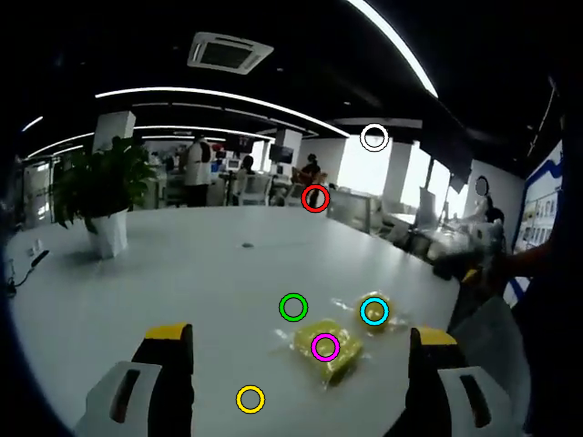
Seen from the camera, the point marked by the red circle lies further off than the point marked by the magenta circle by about 365 cm.
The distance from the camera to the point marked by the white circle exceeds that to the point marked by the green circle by 452 cm.
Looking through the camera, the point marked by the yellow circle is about 17 cm away.
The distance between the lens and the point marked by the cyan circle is 33 cm.
